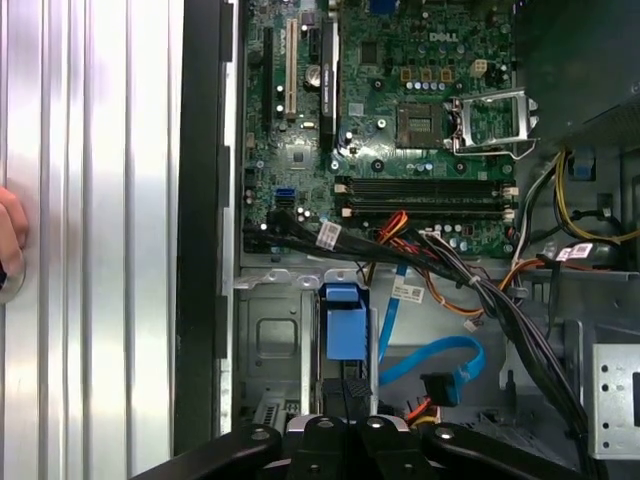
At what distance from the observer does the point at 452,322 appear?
37.0cm

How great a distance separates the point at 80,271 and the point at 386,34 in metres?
0.361

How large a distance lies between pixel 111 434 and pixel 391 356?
270mm

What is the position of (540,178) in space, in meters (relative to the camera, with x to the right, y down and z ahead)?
(0.200, -0.059, 0.353)

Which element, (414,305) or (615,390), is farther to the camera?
(414,305)

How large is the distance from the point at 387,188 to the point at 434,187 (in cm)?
4.2

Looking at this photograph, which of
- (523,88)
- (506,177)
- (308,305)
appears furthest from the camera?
(506,177)

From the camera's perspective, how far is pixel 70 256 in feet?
1.214

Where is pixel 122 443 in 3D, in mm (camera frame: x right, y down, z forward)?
(-181, 185, 365)

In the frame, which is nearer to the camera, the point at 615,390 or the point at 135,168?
the point at 615,390

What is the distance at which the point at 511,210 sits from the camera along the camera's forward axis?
0.342 meters

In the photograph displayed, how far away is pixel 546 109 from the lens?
0.324 metres

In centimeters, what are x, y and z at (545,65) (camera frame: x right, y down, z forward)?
(18.9, -14.8, 32.5)

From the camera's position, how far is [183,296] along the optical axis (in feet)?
0.639

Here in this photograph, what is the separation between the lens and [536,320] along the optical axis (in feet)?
1.017

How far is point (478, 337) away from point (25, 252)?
1.422ft

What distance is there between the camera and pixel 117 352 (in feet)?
1.207

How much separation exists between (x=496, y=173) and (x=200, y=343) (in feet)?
0.981

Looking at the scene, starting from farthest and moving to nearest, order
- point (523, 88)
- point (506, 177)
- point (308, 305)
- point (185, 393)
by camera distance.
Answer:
point (506, 177)
point (523, 88)
point (308, 305)
point (185, 393)

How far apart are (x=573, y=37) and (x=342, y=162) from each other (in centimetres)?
19.8

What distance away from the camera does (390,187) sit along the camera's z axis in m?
0.351

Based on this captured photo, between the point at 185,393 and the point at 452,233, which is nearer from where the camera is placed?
the point at 185,393

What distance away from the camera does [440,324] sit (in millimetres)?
370
